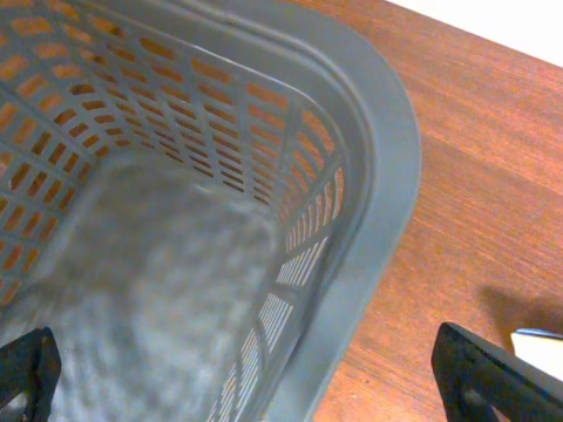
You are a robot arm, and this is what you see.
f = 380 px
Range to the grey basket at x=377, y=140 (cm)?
Approximately 14.9 cm.

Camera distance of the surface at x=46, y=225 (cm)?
Approximately 36.8 cm.

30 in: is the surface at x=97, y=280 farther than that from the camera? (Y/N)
N.

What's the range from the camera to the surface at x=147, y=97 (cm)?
Approximately 28.2 cm.

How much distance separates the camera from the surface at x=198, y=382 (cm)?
Approximately 36.1 cm.

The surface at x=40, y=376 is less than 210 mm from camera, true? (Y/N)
Y.

